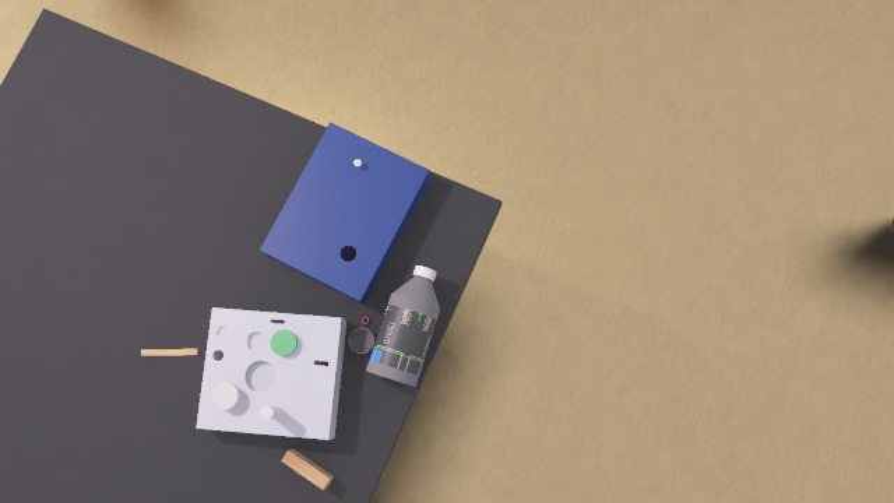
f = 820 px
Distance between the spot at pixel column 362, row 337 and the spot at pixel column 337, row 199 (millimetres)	194
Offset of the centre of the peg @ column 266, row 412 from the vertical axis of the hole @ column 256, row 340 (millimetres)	99
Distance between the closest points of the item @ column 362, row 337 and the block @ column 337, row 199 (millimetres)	33
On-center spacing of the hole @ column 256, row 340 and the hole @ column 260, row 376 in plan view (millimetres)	48
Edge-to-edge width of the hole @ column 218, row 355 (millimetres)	14
